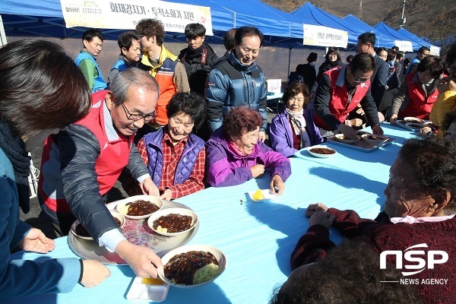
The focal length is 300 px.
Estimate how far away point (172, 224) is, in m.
1.614
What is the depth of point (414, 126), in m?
3.977
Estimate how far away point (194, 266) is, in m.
1.264
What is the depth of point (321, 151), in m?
2.926
